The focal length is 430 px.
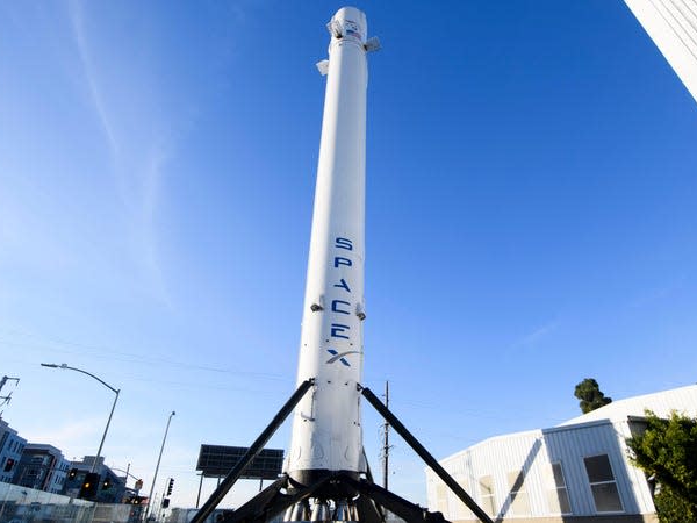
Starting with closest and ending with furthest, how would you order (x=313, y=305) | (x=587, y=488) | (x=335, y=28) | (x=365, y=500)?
(x=365, y=500)
(x=313, y=305)
(x=587, y=488)
(x=335, y=28)

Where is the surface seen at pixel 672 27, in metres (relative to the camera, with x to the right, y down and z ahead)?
(16.28, -11.79, 20.11)

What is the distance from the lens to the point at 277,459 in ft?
153

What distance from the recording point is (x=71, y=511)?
2931 cm

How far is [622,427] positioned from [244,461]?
40.4ft

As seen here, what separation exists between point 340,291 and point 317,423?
3446 mm

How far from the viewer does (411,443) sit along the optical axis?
35.7 ft

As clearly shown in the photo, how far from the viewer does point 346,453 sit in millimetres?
10114

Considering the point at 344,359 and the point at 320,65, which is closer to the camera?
the point at 344,359

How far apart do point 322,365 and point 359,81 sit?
34.3 ft

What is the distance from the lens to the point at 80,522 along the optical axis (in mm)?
30852

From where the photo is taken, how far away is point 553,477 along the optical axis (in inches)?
603

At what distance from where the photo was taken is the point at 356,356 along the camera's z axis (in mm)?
11330

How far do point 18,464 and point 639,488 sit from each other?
8473cm

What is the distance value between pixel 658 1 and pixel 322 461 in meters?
27.0

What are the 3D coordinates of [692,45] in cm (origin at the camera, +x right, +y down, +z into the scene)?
(1652, -1035, 1906)

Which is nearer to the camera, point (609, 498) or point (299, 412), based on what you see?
point (299, 412)

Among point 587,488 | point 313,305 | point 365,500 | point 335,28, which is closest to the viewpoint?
point 365,500

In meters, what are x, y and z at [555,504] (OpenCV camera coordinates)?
(7.60, 8.91, 15.07)

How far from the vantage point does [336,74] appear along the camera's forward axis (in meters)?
16.0

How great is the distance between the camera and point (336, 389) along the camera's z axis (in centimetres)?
1064

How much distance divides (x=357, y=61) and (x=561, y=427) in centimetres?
1582
